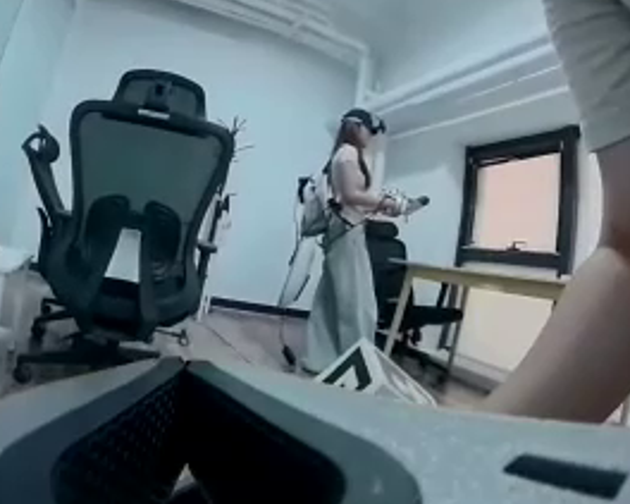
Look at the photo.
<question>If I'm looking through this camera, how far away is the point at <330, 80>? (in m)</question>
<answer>3.87 metres or so.</answer>
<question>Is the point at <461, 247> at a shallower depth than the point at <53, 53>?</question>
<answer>No</answer>
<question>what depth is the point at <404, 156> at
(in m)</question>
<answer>3.73 metres.</answer>
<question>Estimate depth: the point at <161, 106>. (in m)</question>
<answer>Somewhere near 0.95 metres.</answer>
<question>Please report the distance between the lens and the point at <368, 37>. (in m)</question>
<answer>3.68 metres, roughly.</answer>
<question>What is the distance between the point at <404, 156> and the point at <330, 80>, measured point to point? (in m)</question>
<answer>~1.20 metres</answer>
